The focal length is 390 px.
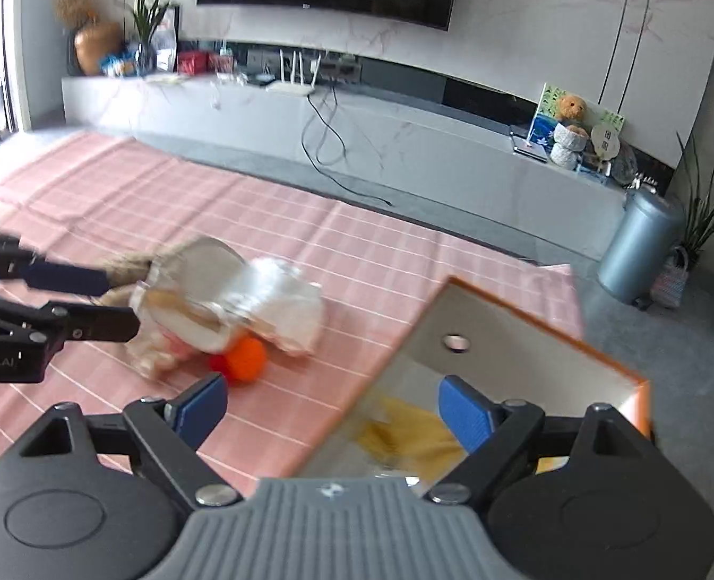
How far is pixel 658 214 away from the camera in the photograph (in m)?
1.080

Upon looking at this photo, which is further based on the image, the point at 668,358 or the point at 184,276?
the point at 668,358

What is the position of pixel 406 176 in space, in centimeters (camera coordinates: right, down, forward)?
(20.3, -45.3, 155.6)

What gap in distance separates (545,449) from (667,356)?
58.68 inches

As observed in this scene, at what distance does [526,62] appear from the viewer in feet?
4.368

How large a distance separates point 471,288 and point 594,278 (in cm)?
134.6

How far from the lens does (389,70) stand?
1551mm

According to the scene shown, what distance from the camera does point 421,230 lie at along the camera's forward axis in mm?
608

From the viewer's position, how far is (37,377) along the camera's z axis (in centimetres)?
11.7

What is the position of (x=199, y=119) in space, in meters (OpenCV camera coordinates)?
(-0.739, -0.813, 1.664)

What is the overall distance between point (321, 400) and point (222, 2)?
1.901 metres

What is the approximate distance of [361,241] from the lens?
56.0 cm

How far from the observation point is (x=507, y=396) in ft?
1.208

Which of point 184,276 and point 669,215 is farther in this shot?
point 669,215

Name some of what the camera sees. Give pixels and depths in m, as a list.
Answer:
- brown plush [129,263]: 0.360 m
- grey bin [638,252]: 1.184 m
- orange-red ball [246,358]: 0.338 m
- orange box [540,326]: 0.312 m
- yellow cloth [410,433]: 0.320 m

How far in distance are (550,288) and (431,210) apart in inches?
41.03

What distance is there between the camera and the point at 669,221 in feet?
3.487

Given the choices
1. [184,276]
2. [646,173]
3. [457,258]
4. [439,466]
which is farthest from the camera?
[646,173]
